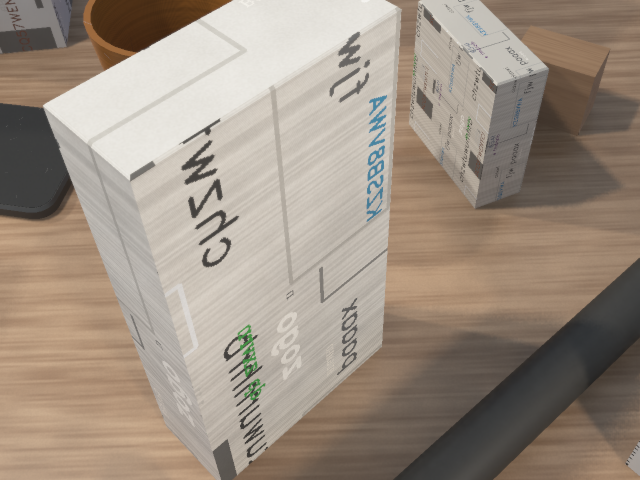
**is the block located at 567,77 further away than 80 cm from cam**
No.

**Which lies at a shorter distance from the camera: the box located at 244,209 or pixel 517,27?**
The box located at 244,209.

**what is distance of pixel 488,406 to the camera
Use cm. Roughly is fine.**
About 31 cm.

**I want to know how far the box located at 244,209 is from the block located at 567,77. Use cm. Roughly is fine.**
About 26 cm.

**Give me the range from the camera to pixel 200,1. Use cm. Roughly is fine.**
About 38 cm.

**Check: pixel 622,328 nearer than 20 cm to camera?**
No.

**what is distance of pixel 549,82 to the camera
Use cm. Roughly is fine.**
About 42 cm.

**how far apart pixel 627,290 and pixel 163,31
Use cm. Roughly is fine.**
About 25 cm.

